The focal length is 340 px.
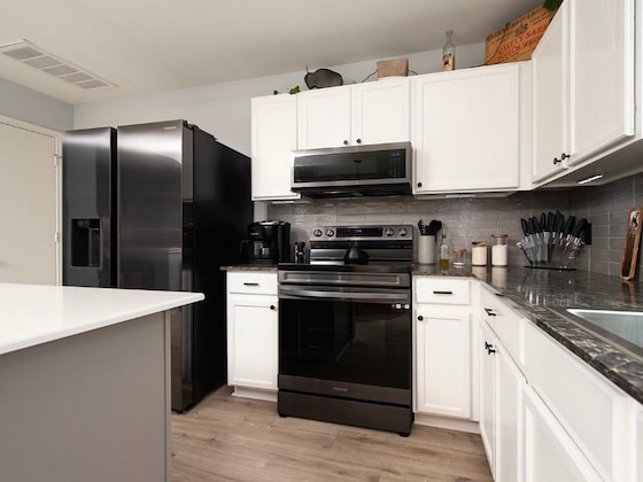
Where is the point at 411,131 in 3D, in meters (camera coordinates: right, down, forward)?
(0.61, -0.73, 2.28)

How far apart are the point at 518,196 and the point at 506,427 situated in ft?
5.59

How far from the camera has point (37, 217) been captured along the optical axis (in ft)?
10.5

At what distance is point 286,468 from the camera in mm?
1664

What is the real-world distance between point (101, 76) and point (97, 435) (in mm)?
3144

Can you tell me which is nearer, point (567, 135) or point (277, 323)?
point (567, 135)

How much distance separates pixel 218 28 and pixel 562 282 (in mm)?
2550

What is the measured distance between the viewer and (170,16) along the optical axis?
7.20 feet

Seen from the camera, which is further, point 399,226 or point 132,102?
point 132,102

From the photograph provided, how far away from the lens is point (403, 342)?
6.41ft

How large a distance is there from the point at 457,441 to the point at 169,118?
11.5ft

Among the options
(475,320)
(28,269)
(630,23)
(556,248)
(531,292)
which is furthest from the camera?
(28,269)

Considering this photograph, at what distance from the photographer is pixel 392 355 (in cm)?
197

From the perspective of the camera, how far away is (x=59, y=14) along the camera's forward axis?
2190mm

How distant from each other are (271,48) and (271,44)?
61 millimetres

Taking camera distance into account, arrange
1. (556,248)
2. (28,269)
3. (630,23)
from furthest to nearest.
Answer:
1. (28,269)
2. (556,248)
3. (630,23)

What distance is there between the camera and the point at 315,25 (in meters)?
2.29

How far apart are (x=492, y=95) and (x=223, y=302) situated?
231 centimetres

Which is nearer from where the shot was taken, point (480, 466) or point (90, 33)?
point (480, 466)

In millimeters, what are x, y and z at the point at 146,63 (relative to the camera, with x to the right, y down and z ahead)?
(-1437, -1457, 2809)

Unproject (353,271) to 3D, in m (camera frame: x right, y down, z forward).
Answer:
(0.19, 0.18, 2.03)

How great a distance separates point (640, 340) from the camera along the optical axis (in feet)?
3.18

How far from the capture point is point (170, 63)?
2804 millimetres
